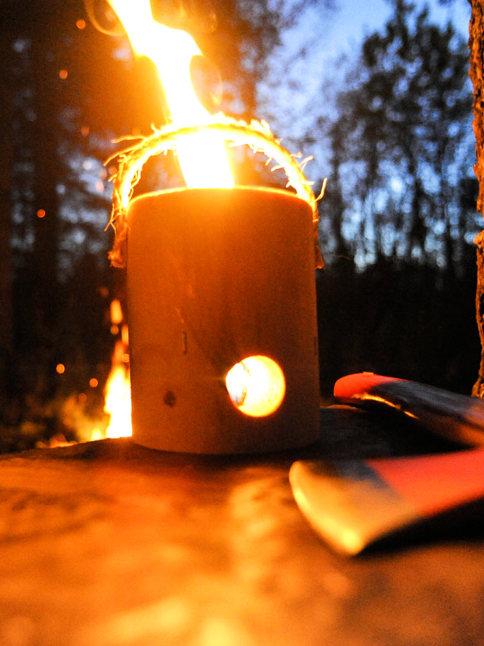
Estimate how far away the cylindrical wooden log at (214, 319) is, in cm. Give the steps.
Opposite edges: (222, 189), (222, 454)
Real size ≈ 14.3 cm
Size in the image = 454 - 189 = 265 px
Focal length ≈ 690 px
Depth = focal length × real size / size in the image = 690 × 14.3 / 265 = 37.2 cm
